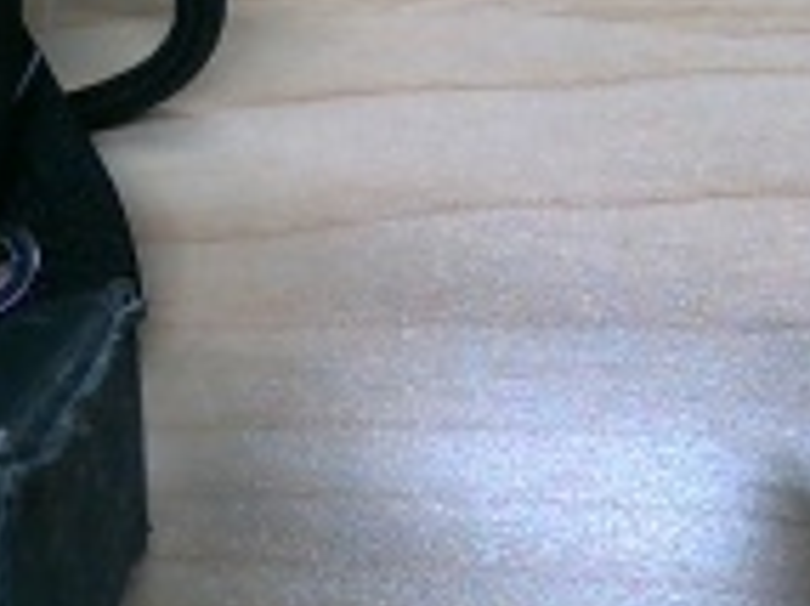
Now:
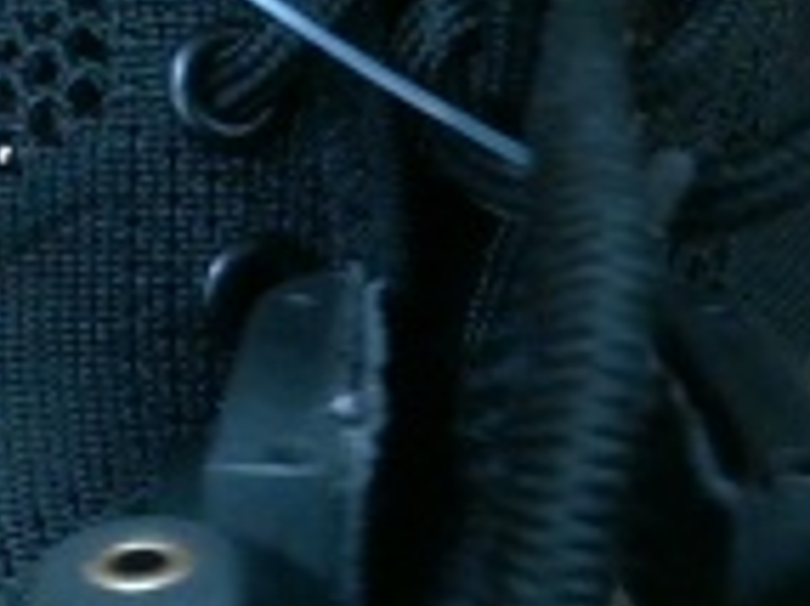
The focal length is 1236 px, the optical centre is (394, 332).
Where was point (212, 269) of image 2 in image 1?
moved
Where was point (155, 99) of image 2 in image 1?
moved
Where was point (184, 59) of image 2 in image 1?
moved
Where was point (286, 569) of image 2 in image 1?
on the gripper
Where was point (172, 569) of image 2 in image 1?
on the gripper
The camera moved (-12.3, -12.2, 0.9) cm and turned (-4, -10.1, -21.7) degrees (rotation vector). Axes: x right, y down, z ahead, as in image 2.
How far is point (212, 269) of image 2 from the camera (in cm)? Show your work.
Match in image 1: it moved, so can't triangulate
Estimated depth ≈ 10.6 cm
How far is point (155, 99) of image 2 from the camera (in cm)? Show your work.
Match in image 1: it moved, so can't triangulate
Estimated depth ≈ 10.6 cm
